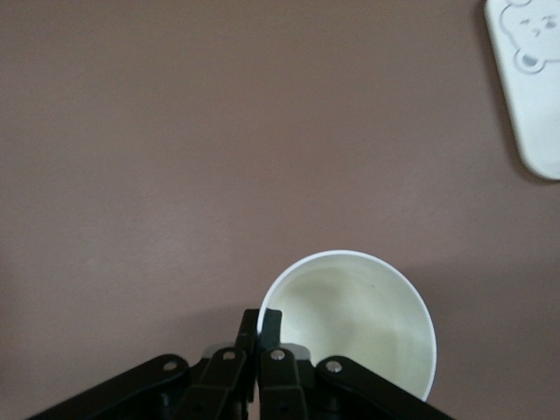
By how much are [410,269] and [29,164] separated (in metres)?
0.406

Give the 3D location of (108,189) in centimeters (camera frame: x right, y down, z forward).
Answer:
(-17.9, -2.5, 34.8)

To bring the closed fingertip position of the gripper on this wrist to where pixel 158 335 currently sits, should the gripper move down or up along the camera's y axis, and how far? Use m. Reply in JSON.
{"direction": "down", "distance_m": 0.055}

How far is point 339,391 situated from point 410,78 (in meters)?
0.346

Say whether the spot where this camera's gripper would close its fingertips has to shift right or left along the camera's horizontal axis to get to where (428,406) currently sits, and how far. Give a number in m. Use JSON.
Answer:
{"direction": "right", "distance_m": 0.050}

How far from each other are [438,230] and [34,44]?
478 millimetres

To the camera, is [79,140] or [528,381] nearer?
[528,381]

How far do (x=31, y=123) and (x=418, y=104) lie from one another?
0.412 meters

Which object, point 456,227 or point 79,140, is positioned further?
point 79,140

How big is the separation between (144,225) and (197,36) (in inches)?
8.45

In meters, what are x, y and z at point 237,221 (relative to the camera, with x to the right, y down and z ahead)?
(-0.045, 0.008, 0.339)

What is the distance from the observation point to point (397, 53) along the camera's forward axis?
36.3cm

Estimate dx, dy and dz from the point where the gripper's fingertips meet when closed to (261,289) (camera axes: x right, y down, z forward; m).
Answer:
(-0.011, 0.011, 0.164)

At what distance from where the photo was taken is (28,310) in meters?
0.331

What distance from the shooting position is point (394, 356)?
0.552 ft

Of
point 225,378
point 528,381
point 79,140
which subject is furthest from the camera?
point 79,140

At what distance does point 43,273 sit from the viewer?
33.6 centimetres

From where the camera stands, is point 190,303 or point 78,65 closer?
point 190,303

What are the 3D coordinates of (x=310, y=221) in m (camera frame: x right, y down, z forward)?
(0.027, 0.008, 0.337)

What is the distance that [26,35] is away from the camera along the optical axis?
377 mm

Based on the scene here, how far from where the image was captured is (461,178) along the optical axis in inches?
13.38

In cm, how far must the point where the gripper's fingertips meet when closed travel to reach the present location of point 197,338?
18.2

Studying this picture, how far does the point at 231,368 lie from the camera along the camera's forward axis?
11.1 cm

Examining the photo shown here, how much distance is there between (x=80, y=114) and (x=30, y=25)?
0.125m

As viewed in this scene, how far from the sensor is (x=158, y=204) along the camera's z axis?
344 millimetres

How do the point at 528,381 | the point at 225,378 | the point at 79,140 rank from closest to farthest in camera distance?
the point at 225,378
the point at 528,381
the point at 79,140

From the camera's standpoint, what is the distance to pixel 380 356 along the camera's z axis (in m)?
0.180
